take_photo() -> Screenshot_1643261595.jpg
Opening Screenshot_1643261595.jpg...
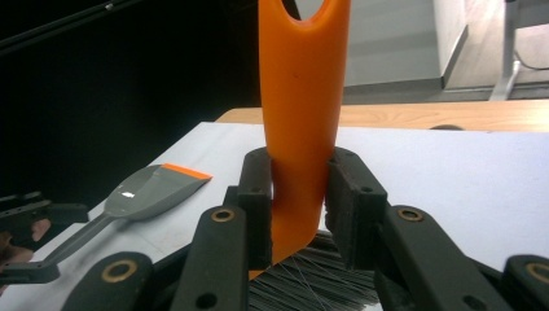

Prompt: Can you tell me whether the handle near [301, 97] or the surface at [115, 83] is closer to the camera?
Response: the handle near [301, 97]

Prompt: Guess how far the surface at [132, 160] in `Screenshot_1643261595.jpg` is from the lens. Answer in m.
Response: ~0.966 metres

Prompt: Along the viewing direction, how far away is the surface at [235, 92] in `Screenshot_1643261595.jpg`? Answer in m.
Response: ~1.287 metres

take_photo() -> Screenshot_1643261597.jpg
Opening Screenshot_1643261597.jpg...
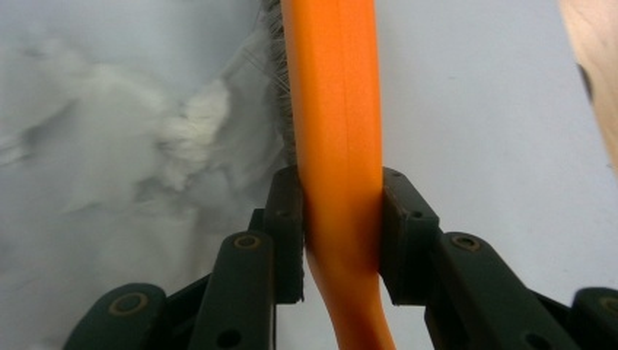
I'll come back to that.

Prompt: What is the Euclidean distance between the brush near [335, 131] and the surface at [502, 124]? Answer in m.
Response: ~0.155 metres

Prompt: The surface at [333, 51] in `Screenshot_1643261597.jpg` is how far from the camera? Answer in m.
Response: ~0.079 metres

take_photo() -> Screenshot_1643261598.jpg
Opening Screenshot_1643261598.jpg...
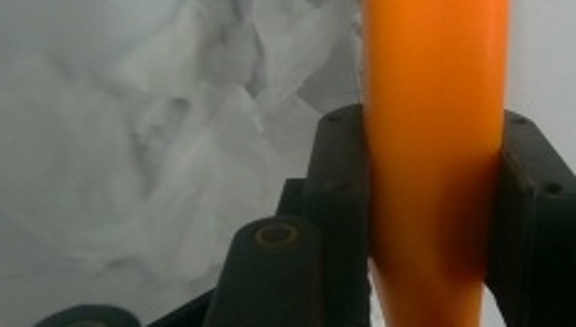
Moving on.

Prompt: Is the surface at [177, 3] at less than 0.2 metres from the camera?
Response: yes

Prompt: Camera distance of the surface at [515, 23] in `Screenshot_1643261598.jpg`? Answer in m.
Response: ~0.179 metres

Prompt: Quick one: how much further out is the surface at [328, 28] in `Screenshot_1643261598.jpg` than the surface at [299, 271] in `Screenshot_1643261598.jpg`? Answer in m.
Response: ~0.101 metres

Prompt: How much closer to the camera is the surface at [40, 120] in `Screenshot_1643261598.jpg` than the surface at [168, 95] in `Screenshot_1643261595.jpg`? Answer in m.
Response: 0.894 metres

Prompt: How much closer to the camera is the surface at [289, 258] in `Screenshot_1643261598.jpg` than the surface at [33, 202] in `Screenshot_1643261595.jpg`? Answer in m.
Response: 0.260 metres

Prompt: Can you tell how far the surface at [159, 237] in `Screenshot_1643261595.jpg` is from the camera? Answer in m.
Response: ~0.407 metres

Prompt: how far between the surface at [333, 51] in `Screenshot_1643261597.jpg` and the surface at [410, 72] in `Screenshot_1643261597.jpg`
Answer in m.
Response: ~0.106 metres

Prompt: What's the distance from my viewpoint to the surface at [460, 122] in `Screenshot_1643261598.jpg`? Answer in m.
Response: ~0.081 metres

